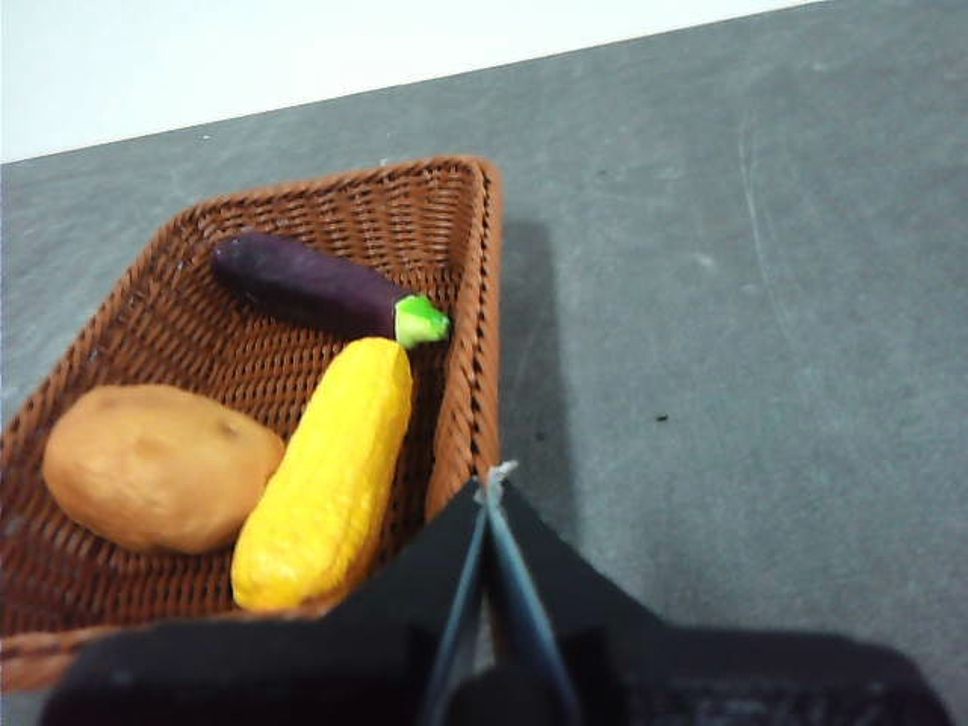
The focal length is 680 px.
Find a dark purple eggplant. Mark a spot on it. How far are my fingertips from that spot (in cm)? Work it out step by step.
Where the fingertips would meet: at (495, 492), depth ≈ 13.4 cm
Dark purple eggplant: at (309, 285), depth ≈ 34.0 cm
Forward = object depth - fingertip depth = 34.0 - 13.4 = 20.6 cm
Right of the fingertips ≈ -9.3 cm
Down from the fingertips ≈ -6.4 cm
Straight-line distance = √(forward² + right² + down²) = √(20.6² + (-9.3)² + (-6.4)²) = 23.5 cm
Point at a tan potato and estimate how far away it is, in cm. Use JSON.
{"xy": [158, 466], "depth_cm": 23.0}
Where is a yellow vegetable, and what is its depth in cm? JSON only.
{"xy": [331, 469], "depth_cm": 23.0}
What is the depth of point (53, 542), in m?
0.255
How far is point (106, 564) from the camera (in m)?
0.267
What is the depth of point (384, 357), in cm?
28.3
